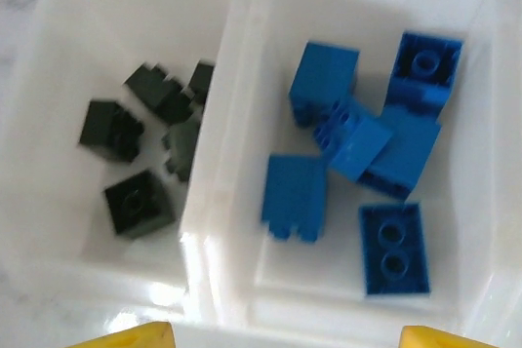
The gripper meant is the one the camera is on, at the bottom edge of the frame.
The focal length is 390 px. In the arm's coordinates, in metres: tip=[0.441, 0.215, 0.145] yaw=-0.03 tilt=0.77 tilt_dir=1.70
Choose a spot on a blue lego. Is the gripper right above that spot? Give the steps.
Blue lego: pixel (392, 234)
Where the gripper would land: (316, 335)
Error right in the picture ≈ 0.040 m
Error up in the picture ≈ 0.049 m
Picture right, in the arm's axes = (cos(yaw), sin(yaw)) = (cos(-0.03), sin(-0.03)) = (1.000, -0.030)
Picture up, in the arm's axes = (-sin(yaw), cos(yaw)) = (0.030, 1.000)
Move = error right · picture right + error up · picture up = 0.040 · (1.000, -0.030) + 0.049 · (0.030, 1.000) = (0.041, 0.048) m
New position = tip + move = (0.441, 0.215) + (0.041, 0.048) = (0.482, 0.263) m
Distance to move = √(0.041² + 0.048²) = 0.063 m
Lined up (within 0.02 m)? 0.063 ≥ 0.02, so no
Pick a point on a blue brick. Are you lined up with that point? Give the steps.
Blue brick: pixel (325, 76)
Where the gripper would land: (316, 335)
Error right in the picture ≈ 0.008 m
Error up in the picture ≈ 0.138 m
Picture right, in the arm's axes = (cos(yaw), sin(yaw)) = (cos(-0.03), sin(-0.03)) = (1.000, -0.030)
Picture up, in the arm's axes = (-sin(yaw), cos(yaw)) = (0.030, 1.000)
Move = error right · picture right + error up · picture up = 0.008 · (1.000, -0.030) + 0.138 · (0.030, 1.000) = (0.012, 0.138) m
New position = tip + move = (0.441, 0.215) + (0.012, 0.138) = (0.453, 0.353) m
Distance to move = √(0.012² + 0.138²) = 0.139 m
Lined up (within 0.02 m)? 0.139 ≥ 0.02, so no
